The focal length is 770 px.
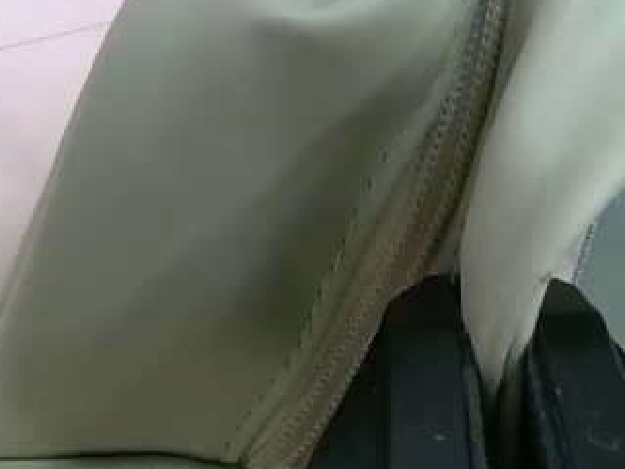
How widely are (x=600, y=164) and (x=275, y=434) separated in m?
0.054

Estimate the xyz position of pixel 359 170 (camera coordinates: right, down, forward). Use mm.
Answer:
(6, -8, 91)

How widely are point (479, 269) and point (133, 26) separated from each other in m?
0.045

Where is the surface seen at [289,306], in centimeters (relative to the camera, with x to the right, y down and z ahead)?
(-0.3, 0.9, 9.7)

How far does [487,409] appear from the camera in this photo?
7.3cm

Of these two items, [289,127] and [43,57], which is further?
[43,57]

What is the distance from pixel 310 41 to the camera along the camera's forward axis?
83mm

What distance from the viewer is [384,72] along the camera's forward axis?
8.5 cm

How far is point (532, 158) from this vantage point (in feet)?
0.247

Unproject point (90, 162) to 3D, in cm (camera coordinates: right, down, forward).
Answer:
(-2.4, -0.8, 8.7)

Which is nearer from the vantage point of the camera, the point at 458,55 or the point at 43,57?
the point at 458,55

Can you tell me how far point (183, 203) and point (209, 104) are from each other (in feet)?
0.038

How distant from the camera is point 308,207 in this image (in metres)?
0.092

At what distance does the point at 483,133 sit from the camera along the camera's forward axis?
8.7cm

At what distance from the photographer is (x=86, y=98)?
0.288ft

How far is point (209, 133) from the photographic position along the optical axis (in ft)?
0.282

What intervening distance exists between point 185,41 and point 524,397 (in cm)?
5.1

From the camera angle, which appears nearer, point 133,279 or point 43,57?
point 133,279

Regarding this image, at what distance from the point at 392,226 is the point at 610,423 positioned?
0.128 feet

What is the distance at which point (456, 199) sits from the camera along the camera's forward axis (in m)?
0.090
